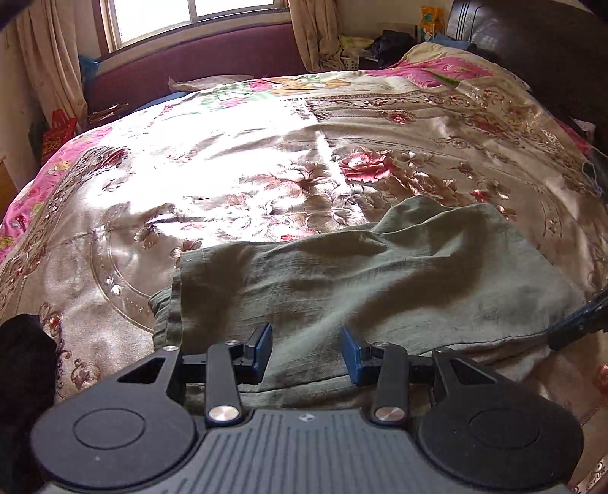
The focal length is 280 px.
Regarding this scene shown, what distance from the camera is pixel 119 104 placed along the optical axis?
1.375m

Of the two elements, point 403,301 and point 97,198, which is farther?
point 97,198

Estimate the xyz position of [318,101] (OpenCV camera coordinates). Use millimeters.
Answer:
(35, -439, 682)

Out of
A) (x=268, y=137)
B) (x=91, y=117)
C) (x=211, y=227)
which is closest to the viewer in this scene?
(x=211, y=227)

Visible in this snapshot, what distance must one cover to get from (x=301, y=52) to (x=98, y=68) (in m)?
1.572

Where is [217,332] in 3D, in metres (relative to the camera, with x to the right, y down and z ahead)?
(-0.057, 0.044, 0.172)

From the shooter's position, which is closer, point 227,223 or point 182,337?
point 182,337

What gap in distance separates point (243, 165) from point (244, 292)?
309mm

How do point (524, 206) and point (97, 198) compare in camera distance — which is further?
point (97, 198)

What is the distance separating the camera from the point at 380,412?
2.37 inches

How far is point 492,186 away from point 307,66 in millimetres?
1919

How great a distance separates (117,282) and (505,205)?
533 mm

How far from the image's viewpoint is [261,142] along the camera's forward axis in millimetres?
496

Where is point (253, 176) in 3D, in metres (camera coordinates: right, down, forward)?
(-0.079, -0.130, 0.410)

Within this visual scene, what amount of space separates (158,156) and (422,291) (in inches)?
21.42

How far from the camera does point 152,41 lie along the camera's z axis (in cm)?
137.4

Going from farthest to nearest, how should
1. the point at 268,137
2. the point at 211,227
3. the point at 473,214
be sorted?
1. the point at 268,137
2. the point at 211,227
3. the point at 473,214

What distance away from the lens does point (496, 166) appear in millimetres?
451

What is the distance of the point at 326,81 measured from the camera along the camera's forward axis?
88.0cm

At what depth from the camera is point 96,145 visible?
2.307 ft

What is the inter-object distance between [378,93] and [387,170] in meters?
0.508

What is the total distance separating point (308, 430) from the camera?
5.7 centimetres

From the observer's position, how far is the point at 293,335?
17.6cm
